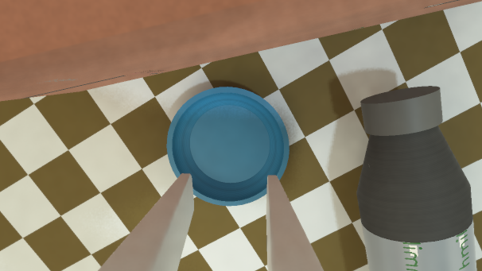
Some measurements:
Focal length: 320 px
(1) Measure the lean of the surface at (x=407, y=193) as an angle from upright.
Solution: About 60 degrees
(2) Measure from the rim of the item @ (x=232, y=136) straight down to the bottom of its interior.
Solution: About 9 mm
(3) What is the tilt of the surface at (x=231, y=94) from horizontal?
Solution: About 53 degrees
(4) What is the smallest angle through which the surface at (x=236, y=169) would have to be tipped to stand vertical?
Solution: About 90 degrees
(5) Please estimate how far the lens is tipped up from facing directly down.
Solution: About 12 degrees
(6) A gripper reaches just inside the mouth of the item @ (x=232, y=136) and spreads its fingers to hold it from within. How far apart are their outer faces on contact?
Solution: About 53 mm
